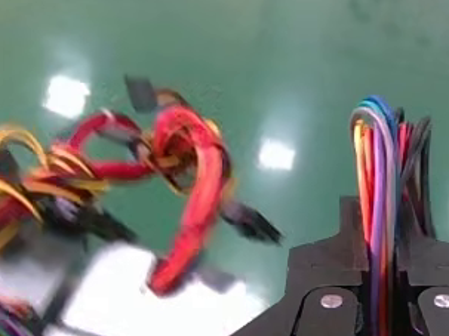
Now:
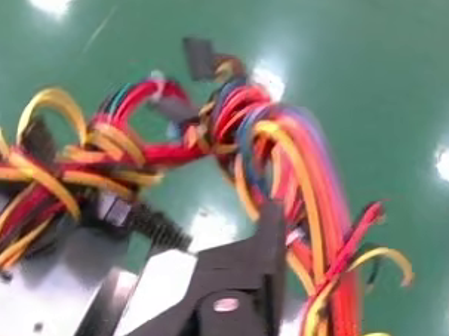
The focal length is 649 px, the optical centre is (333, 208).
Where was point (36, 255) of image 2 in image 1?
[8, 253]
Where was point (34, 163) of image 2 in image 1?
[0, 179]
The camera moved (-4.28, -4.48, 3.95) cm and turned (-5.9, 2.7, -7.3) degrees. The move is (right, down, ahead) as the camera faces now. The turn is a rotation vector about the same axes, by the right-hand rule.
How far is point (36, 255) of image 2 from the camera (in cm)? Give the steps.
Same point in image 1: (8, 253)
Lens distortion: small
Without the rotation = (8, 253) rotated by (5.9, -2.7, 7.3) degrees = (-31, 142)
Disparity in y = 142 − 255 = -113 px
Pixels from centre = 142 − 208 = -66 px
Depth = (focal length × move down − pixels from centre × move ahead) / disparity = (649 × (-4.48) − (-66) × 3.95) / (-113) = (-2907.52 − (-260.7)) / (-113) = -2646.82 / (-113) = 23.4 cm
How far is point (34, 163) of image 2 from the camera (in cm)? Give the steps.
Same point in image 1: (0, 179)
Lens distortion: small
Without the rotation = (0, 179) rotated by (5.9, -2.7, 7.3) degrees = (-33, 64)
Disparity in y = 64 − 163 = -99 px
Pixels from centre = 64 − 208 = -144 px
Depth = (focal length × move down − pixels from centre × move ahead) / disparity = (649 × (-4.48) − (-144) × 3.95) / (-99) = (-2907.52 − (-568.8)) / (-99) = -2338.72 / (-99) = 23.6 cm
